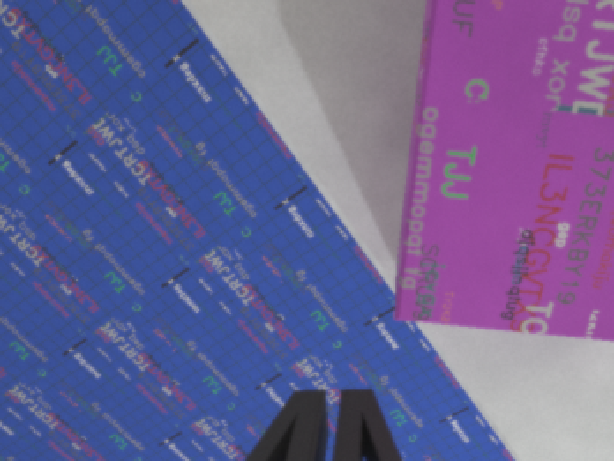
From the lens, the point at (x=30, y=392) is about 125.3 cm away.
The point at (x=410, y=242) sits 10.0 cm from the camera.
Out of the point at (x=426, y=191) and the point at (x=11, y=308), closest to the camera is the point at (x=426, y=191).
From the lens, the point at (x=242, y=258) is about 106.0 cm away.
Going straight from the point at (x=85, y=66) to the point at (x=11, y=308) covers 53.3 cm.
The point at (x=30, y=392) and the point at (x=426, y=191) are 137.0 cm apart.
